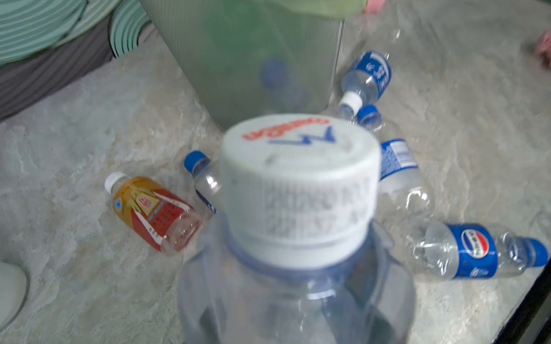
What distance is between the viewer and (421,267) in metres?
0.267

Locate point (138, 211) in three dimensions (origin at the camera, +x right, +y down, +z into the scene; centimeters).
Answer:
(-16.0, 4.2, 30.7)

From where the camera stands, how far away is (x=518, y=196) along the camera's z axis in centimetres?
31.3

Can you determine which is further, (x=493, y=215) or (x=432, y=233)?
(x=493, y=215)

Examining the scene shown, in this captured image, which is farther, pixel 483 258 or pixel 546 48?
pixel 546 48

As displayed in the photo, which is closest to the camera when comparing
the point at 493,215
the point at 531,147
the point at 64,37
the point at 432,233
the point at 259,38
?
the point at 259,38

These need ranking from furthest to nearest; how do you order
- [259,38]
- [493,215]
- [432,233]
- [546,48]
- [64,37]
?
[64,37], [546,48], [493,215], [432,233], [259,38]

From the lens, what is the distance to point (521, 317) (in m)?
0.265

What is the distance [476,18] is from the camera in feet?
1.477

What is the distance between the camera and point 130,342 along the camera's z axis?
11.95 inches

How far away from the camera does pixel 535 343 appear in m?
0.253

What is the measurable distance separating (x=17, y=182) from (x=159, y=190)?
0.274 meters

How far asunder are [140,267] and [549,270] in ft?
1.635

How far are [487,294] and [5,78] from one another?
2.583ft

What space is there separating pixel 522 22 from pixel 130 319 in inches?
30.27

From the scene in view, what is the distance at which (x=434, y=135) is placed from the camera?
362mm

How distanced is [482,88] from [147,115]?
1.839 ft

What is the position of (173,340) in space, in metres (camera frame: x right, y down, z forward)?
(-0.115, 0.179, 0.299)

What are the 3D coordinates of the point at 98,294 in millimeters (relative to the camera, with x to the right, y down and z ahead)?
(-218, 142, 330)

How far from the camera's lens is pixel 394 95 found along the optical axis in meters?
0.400

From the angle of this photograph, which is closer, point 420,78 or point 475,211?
point 475,211

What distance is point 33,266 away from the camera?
1.168 ft

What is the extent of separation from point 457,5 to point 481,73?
0.173 m
